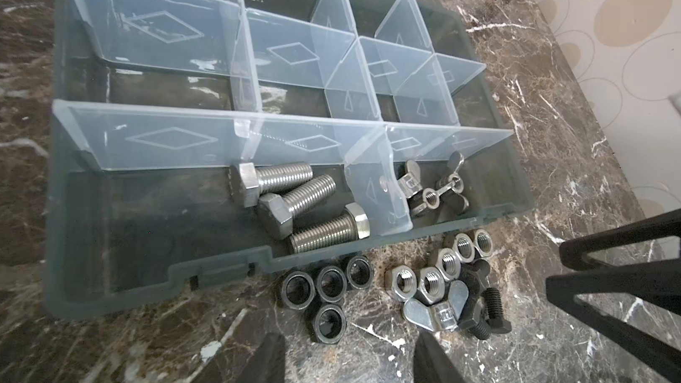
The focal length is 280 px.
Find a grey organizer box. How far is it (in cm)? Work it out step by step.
Position in the image: (160, 28)
Edges: (52, 140), (450, 92)
Size in the image = √((450 − 52)² + (140 − 92)²) = 401 px
Actual size ≈ 22.6 cm
Distance from the camera = focal length × actual size ÷ size in the image = 280 × 22.6 ÷ 401 = 15.8 cm
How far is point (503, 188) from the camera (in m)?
0.258
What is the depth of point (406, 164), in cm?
24.2
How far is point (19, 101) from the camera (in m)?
0.142
